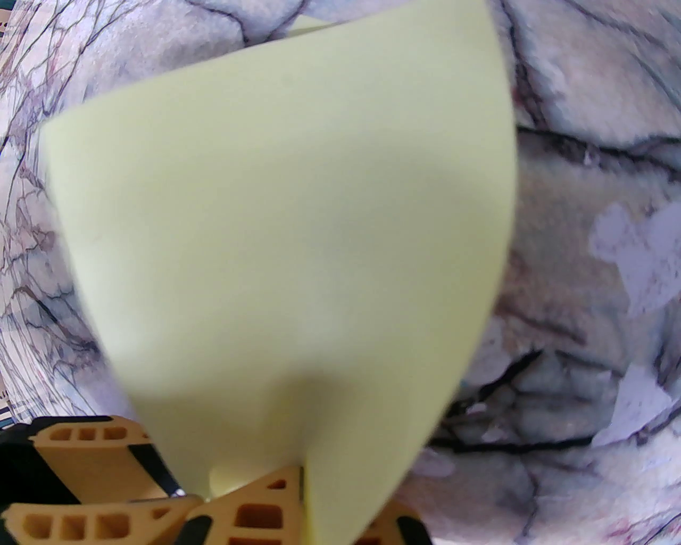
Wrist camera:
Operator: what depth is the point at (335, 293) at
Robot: about 77 mm
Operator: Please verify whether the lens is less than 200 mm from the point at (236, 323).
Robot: yes
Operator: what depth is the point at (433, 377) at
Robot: about 71 mm
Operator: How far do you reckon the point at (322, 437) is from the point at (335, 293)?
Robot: about 40 mm
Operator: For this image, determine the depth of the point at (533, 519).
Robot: about 62 mm
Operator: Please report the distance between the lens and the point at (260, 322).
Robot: about 87 mm
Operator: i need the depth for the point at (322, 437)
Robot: about 87 mm
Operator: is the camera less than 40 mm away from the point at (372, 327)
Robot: no
